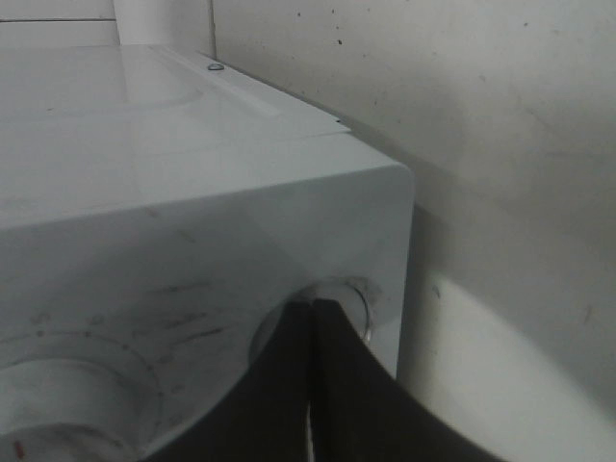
Taking depth into account, what's the distance between point (304, 129) and the wall located at (500, 144), in m? Leave out the unit.
0.056
Taking depth into account, what's the distance between point (97, 221) and the small round button located at (347, 295), in m? Leave out the unit.
0.063
Taking depth into account, what's the distance between point (531, 212) and point (441, 434), in m? Leave out the unit.
0.066
